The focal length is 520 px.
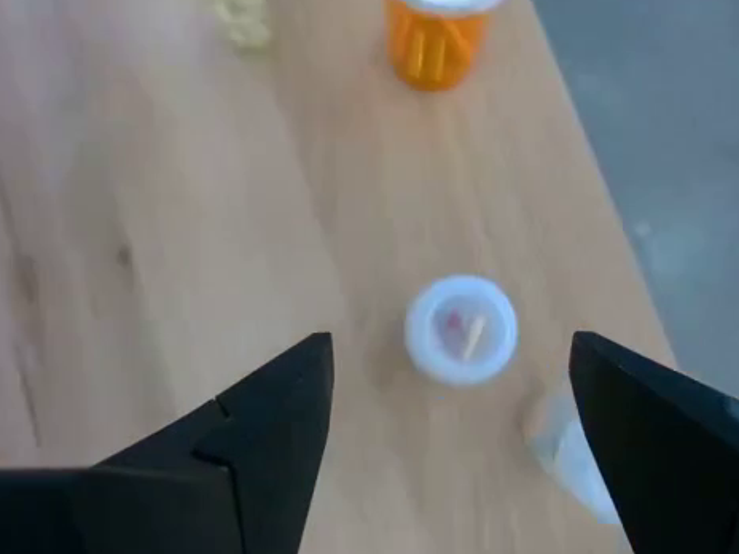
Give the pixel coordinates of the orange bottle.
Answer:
[435,29]

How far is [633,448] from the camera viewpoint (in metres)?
0.080

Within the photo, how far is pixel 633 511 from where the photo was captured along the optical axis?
8.1cm

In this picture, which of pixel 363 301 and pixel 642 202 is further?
pixel 642 202

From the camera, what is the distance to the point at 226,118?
0.223m

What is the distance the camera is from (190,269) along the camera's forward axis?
0.709 ft

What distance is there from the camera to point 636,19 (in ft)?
3.873

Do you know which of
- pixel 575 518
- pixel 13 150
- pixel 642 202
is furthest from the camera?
pixel 642 202

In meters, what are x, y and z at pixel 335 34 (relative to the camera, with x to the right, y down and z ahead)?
(-0.014, -0.106, 0.225)

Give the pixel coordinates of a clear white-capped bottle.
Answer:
(462, 327)

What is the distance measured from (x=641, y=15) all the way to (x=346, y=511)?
1.391 metres

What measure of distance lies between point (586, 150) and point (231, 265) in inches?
6.19

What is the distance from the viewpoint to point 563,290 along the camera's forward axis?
0.208m

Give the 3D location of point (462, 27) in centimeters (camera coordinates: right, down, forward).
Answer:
(3.2, -8.4, 17.0)

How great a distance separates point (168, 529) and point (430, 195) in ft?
0.600

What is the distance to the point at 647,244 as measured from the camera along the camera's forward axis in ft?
3.668

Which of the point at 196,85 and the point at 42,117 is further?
the point at 42,117

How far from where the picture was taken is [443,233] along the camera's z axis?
21.3 centimetres
